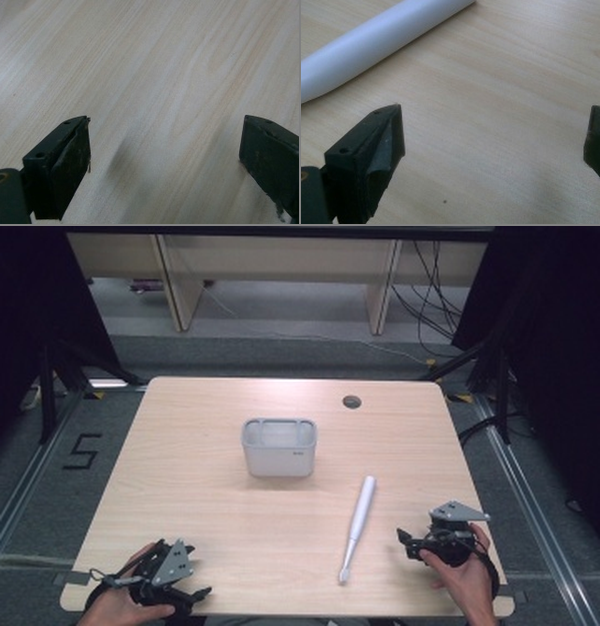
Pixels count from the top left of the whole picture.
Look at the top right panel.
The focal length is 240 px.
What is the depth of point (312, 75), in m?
0.141
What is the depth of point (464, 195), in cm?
12.5
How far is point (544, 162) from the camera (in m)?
0.132
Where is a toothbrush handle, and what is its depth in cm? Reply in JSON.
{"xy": [382, 30], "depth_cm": 15.6}
